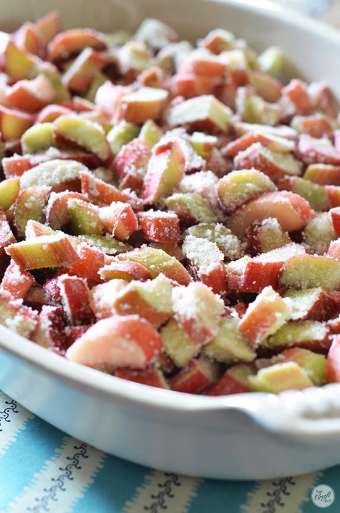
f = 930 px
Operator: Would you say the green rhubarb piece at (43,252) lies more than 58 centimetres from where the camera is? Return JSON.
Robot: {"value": false}
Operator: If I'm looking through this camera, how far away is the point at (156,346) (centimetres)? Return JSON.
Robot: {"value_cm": 26.1}
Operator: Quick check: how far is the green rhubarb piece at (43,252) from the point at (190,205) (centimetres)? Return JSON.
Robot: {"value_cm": 5.8}
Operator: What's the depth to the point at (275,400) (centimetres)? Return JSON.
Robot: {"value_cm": 23.5}
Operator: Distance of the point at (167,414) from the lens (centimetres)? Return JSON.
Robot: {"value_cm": 23.9}
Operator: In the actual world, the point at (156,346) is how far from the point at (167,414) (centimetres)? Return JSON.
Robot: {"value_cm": 2.7}
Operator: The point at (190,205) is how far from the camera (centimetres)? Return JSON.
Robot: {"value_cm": 31.8}
